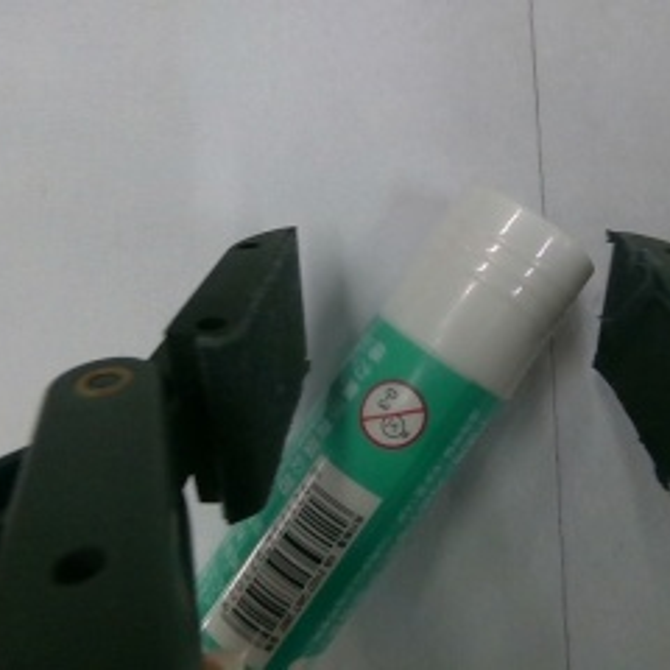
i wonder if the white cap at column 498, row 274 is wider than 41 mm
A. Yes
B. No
B
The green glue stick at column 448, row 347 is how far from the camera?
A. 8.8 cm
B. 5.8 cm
A
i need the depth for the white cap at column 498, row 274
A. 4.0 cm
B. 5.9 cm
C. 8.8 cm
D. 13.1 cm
C
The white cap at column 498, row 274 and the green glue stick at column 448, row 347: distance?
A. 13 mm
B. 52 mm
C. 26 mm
A
